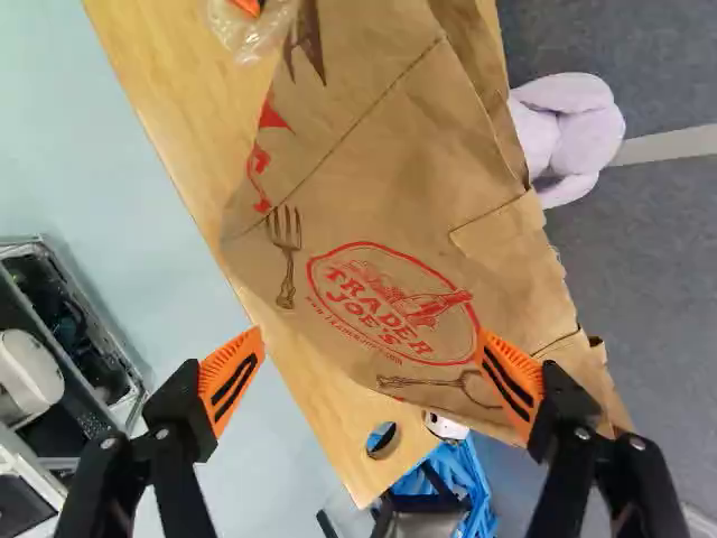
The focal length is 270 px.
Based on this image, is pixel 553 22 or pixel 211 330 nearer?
pixel 553 22

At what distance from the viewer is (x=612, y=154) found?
41.8 centimetres

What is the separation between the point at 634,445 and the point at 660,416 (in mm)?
739

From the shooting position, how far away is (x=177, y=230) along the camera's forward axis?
893mm

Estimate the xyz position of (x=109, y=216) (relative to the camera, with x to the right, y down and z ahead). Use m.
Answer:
(-0.789, -0.191, 0.807)

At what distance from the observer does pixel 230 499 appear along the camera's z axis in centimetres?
111.5

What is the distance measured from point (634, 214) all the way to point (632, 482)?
53.5cm

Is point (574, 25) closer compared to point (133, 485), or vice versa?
point (133, 485)

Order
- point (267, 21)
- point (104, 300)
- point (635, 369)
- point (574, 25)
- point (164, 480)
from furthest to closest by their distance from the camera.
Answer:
point (104, 300), point (635, 369), point (574, 25), point (267, 21), point (164, 480)

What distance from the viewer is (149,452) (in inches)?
3.98

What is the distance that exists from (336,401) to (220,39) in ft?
1.792

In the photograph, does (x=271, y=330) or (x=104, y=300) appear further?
(x=104, y=300)

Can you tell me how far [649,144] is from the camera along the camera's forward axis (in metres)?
0.389

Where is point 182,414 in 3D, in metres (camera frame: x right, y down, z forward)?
(-0.076, 0.055, 0.110)

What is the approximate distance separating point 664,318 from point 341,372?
59.4 cm

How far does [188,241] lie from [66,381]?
492 millimetres

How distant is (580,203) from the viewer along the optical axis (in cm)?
50.1

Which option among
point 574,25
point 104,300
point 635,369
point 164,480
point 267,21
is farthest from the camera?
point 104,300

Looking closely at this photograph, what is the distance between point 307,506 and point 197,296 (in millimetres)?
1155

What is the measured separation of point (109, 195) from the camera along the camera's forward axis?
2.623 feet

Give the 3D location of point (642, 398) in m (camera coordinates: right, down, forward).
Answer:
(0.602, 0.261, 0.573)

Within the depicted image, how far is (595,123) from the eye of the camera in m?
0.393

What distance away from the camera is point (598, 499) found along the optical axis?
812mm
